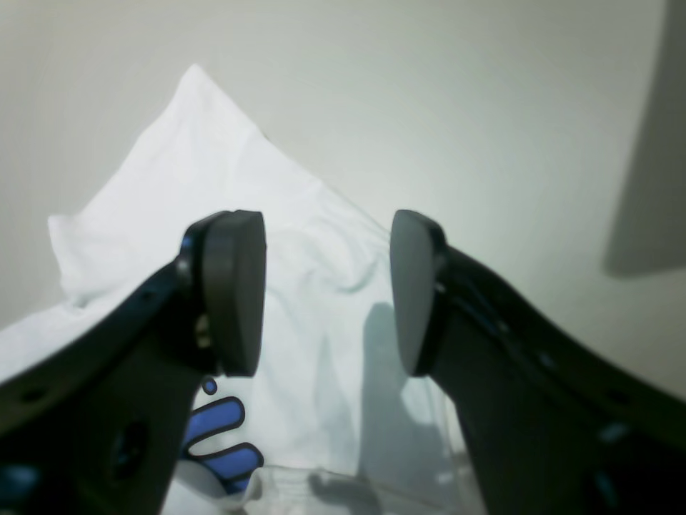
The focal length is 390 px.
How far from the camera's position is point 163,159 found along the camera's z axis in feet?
0.922

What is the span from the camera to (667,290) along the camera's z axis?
0.187 m

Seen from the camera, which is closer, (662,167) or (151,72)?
(662,167)

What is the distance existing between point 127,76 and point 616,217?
345mm

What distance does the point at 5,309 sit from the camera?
11.96 inches

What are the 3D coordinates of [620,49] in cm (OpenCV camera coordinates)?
(15.3, -11.4, 21.2)

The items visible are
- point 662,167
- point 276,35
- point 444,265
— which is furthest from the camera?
point 276,35

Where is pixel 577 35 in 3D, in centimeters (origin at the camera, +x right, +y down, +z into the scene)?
(13.3, -12.6, 21.9)

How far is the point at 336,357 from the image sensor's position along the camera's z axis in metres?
0.223

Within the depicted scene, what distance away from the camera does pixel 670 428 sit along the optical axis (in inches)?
1.82

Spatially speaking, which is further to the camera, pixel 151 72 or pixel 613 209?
pixel 151 72

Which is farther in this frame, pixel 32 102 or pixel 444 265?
pixel 32 102

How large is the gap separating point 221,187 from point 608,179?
229 millimetres

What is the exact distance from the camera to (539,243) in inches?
8.11

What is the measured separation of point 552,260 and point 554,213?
2.6cm

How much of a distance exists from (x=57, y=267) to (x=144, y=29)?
0.640ft

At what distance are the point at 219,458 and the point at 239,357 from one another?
0.178 metres

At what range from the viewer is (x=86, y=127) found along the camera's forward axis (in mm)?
307

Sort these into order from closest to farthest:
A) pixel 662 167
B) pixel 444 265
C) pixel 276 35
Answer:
pixel 444 265 < pixel 662 167 < pixel 276 35

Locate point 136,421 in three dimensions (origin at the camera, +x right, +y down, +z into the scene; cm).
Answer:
(-3.6, 2.9, 6.9)

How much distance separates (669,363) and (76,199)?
0.387 m

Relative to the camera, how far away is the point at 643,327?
18.7 centimetres

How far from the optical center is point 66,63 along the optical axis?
0.325 m
